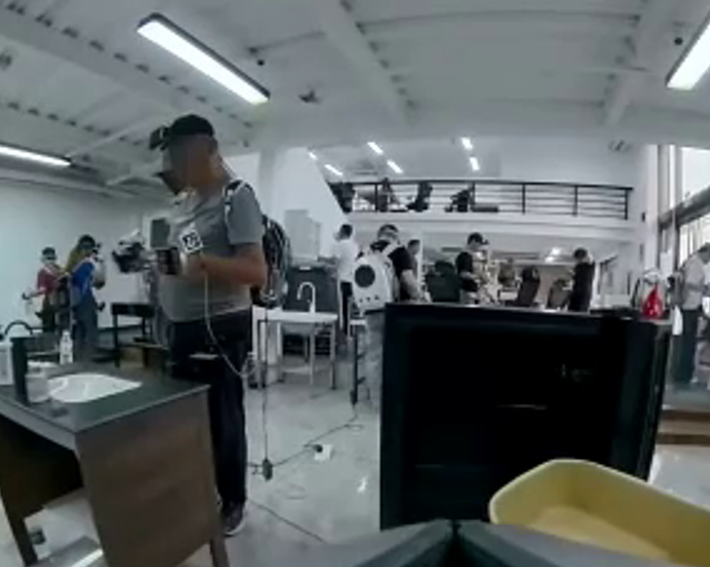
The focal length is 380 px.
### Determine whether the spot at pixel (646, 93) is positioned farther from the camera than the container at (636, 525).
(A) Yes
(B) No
A

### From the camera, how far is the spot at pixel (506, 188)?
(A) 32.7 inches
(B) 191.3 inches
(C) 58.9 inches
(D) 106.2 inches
B

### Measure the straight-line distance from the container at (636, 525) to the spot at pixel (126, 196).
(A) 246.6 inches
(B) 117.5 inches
A

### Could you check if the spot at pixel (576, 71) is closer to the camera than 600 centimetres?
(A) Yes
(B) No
A

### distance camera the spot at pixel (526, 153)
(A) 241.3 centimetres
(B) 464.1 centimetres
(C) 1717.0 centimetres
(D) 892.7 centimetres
B

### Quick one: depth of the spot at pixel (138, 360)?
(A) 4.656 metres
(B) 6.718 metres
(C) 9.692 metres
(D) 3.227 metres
A

